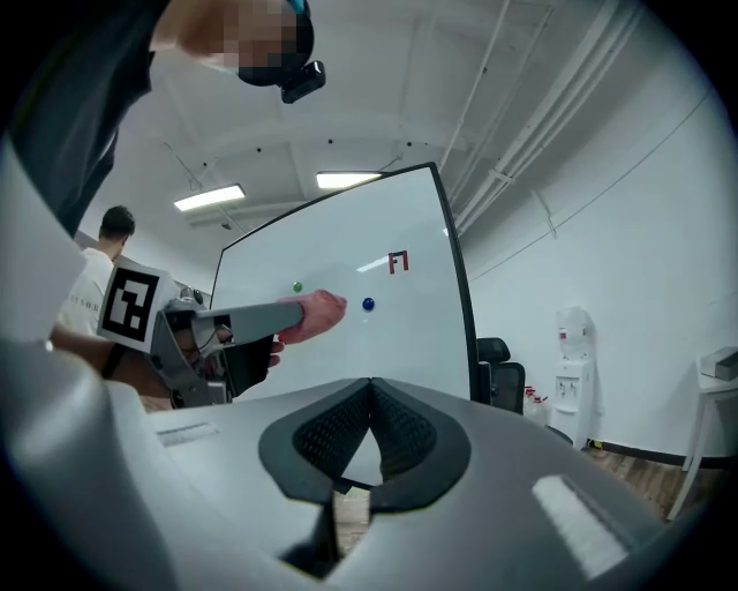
Operator: What's the depth to the cloth @ (311,315) in cm? Round it. Say it as you would aloud.
Robot: Eighteen centimetres.
Operator: Estimate the distance between the camera and the spot at (391,139). Use cm. Round it. Say it as you would aloud.
Robot: One hundred ninety-three centimetres.
Operator: Looking at this photo, is the spot at (362,166) farther from the camera than the spot at (409,208)?
Robot: Yep.
Operator: Of the two, the spot at (290,285) and the spot at (396,142), which one is farther back?
Robot: The spot at (396,142).
Operator: Where along the depth axis is the spot at (323,231), counting from the camera in cm? Round it. Say it as you would aloud.
Robot: Fifty-five centimetres.
Operator: What's the as-the-crow-flies distance from the spot at (426,239) to the cloth @ (311,315) in cm? Round it. Say it as you would aloud.
Robot: Thirty-four centimetres.
Operator: Any idea how far the spot at (409,208) is from the spot at (362,166) in cm? Round it. Say it as you would aloud.
Robot: Two hundred fifty-nine centimetres.
